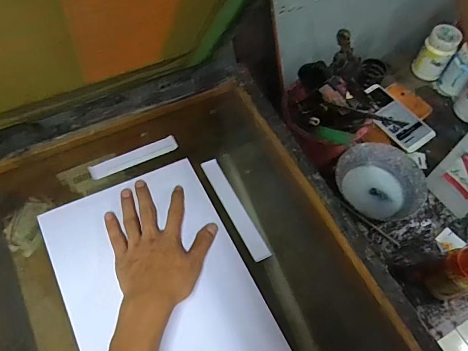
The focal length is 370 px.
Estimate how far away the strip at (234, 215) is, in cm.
51.1
